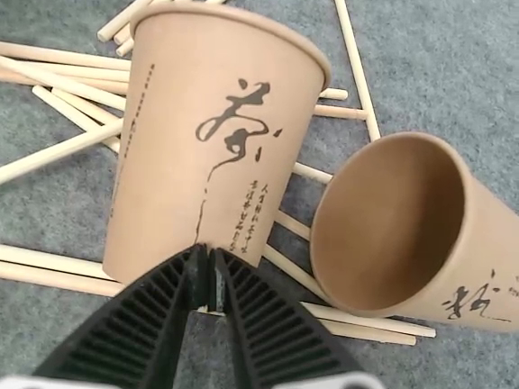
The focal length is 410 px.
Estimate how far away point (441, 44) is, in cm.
26.6
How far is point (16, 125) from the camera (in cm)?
16.8
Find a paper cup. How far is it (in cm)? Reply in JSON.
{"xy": [414, 240], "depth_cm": 19.0}
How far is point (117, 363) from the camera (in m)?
0.083
